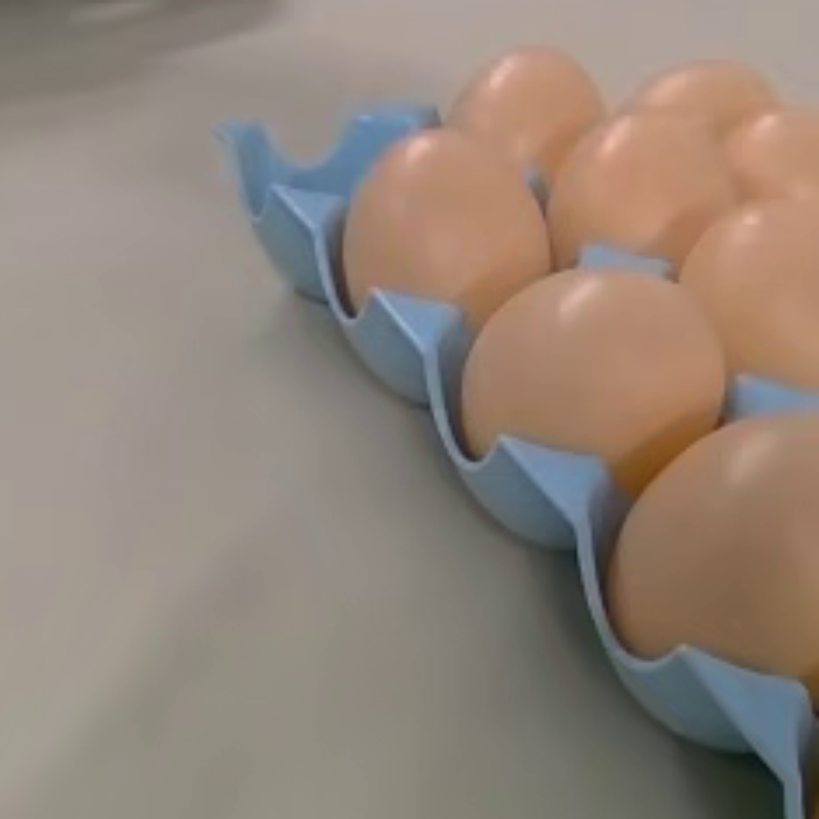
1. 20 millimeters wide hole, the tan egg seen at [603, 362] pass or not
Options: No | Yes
No
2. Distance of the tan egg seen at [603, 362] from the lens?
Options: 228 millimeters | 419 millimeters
228 millimeters
